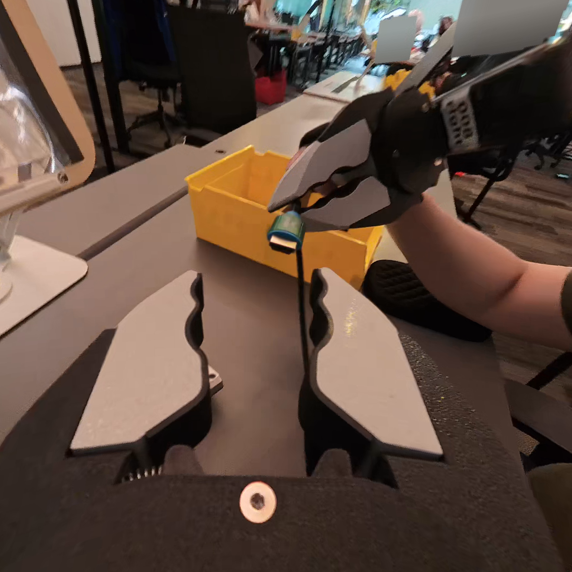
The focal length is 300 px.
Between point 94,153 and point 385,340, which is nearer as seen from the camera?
point 385,340

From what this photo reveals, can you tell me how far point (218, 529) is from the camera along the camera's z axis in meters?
0.04

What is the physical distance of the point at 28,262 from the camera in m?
0.39

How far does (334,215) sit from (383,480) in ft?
0.60

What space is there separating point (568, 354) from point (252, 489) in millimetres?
1006

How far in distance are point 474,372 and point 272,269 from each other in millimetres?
304

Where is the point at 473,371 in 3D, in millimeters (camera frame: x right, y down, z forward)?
(235, 109, 401)

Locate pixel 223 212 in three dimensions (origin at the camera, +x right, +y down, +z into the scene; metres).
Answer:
(-0.096, -0.109, 0.445)

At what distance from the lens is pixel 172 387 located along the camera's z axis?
7.0cm

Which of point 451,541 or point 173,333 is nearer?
point 451,541

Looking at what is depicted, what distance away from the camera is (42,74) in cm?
29.8

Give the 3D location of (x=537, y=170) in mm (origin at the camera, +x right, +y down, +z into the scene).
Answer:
(2933, -1348, 3847)

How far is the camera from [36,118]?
29.2 cm

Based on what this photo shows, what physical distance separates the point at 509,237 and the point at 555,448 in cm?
237.0

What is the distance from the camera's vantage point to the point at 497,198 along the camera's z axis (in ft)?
9.73

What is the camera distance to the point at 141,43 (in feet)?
7.96

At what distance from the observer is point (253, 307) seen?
411 millimetres

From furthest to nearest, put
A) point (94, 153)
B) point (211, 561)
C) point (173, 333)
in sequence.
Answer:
1. point (94, 153)
2. point (173, 333)
3. point (211, 561)

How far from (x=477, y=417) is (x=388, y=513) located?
0.04 metres

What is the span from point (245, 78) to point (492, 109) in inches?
62.93

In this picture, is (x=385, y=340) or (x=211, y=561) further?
(x=385, y=340)

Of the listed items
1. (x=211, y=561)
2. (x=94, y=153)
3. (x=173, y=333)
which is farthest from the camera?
(x=94, y=153)

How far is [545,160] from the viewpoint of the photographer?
13.775ft
